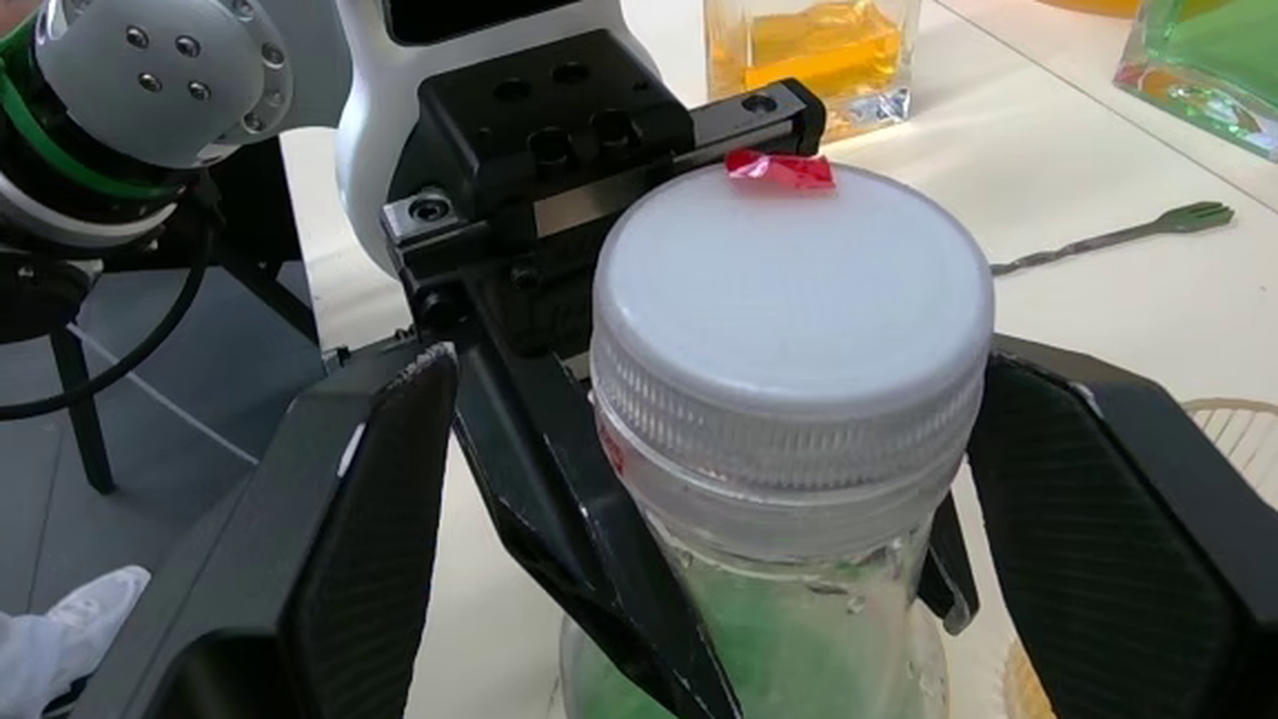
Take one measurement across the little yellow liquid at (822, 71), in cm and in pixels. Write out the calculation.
True size ≈ 9.2 cm
Edges: (710, 80), (900, 66)
Apparent size = √((900 - 710)² + (80 - 66)²) = 191 px
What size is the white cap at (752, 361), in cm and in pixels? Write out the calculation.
True size ≈ 3.7 cm
Edges: (593, 361), (984, 361)
Apparent size = 984 - 593 = 391 px
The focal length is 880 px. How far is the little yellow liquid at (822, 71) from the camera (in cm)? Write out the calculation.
Distance from the camera = focal length × true size / apparent size = 880 × 9.2 / 191 = 42.4 cm
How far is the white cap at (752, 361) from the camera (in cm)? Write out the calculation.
Distance from the camera = focal length × true size / apparent size = 880 × 3.7 / 391 = 8.3 cm
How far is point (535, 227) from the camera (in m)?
0.138
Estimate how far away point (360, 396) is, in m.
0.080
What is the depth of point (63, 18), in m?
0.210
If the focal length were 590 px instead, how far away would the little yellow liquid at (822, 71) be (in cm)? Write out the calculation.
Distance from the camera = focal length × true size / apparent size = 590 × 9.2 / 191 = 28.4 cm
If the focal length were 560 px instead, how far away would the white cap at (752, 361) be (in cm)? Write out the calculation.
Distance from the camera = focal length × true size / apparent size = 560 × 3.7 / 391 = 5.3 cm
